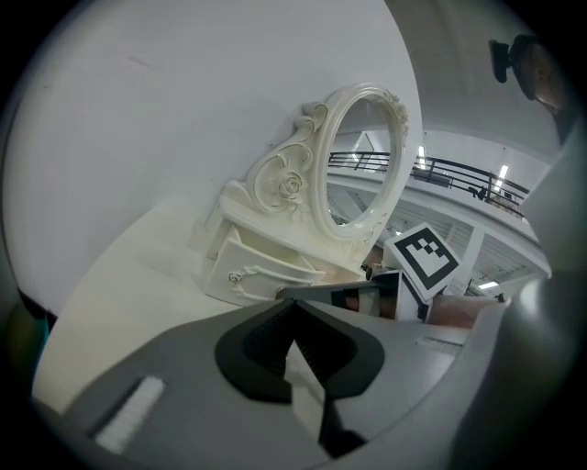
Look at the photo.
Between the surface at column 408, row 188 and the surface at column 235, row 151, the greater distance from the camera belongs to the surface at column 408, row 188.
In camera coordinates, the surface at column 404, row 262 has a depth of 101 millimeters.
The depth of the surface at column 249, row 314 is 80 millimeters.
